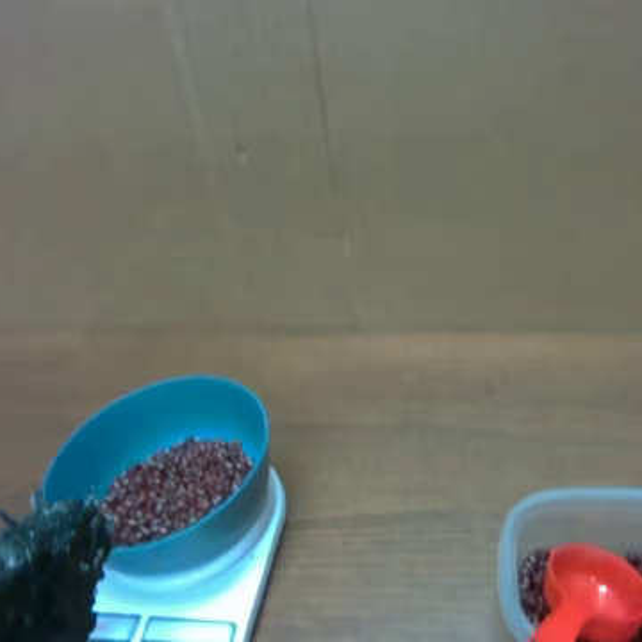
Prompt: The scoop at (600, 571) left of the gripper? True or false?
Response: False

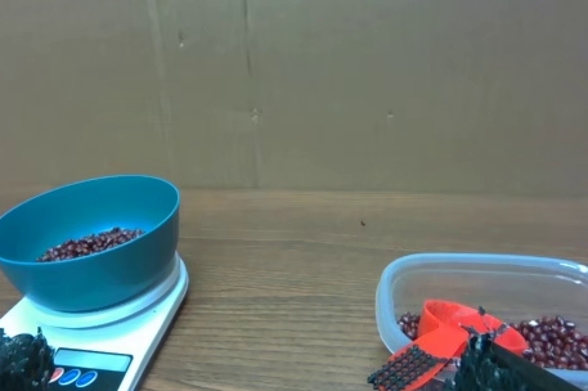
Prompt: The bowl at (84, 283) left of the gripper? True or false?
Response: True

